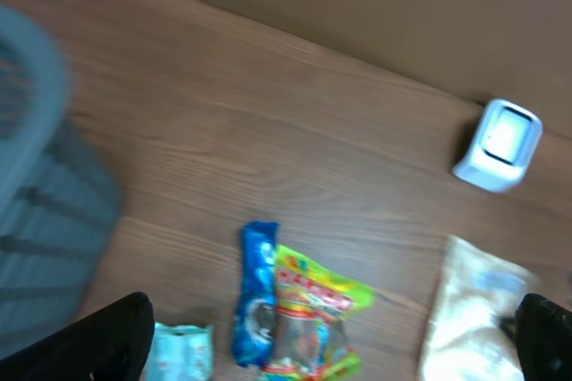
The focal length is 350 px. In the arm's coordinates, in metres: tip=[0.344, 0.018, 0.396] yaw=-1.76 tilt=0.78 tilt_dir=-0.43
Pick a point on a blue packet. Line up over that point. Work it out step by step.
Blue packet: at (254, 315)
Where the gripper would land: (261, 299)
Error right in the image ≈ -0.007 m
Error up in the image ≈ -0.022 m
Image right, in the arm's axes = (cos(yaw), sin(yaw)) = (cos(-1.76), sin(-1.76)) = (-0.188, -0.982)
Image up, in the arm's axes = (-sin(yaw), cos(yaw)) = (0.982, -0.188)
Move = error right × image right + error up × image up = -0.007 × (-0.188, -0.982) + (-0.022) × (0.982, -0.188) = (-0.020, 0.011) m
New position = tip + move = (0.344, 0.018) + (-0.020, 0.011) = (0.324, 0.029) m
Length of the move = √((-0.020)² + 0.011²) = 0.023 m
Lined up before moving (within 0.02 m)? 0.023 ≥ 0.02, so no
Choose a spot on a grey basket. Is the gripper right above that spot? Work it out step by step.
Grey basket: at (54, 189)
Where the gripper would land: (261, 299)
Error right in the image ≈ -0.179 m
Error up in the image ≈ 0.084 m
Image right, in the arm's axes = (cos(yaw), sin(yaw)) = (cos(-1.76), sin(-1.76)) = (-0.188, -0.982)
Image up, in the arm's axes = (-sin(yaw), cos(yaw)) = (0.982, -0.188)
Move = error right × image right + error up × image up = -0.179 × (-0.188, -0.982) + 0.084 × (0.982, -0.188) = (0.116, 0.160) m
New position = tip + move = (0.344, 0.018) + (0.116, 0.160) = (0.460, 0.178) m
Length of the move = √(0.116² + 0.160²) = 0.198 m
Lined up (within 0.02 m)? 0.198 ≥ 0.02, so no
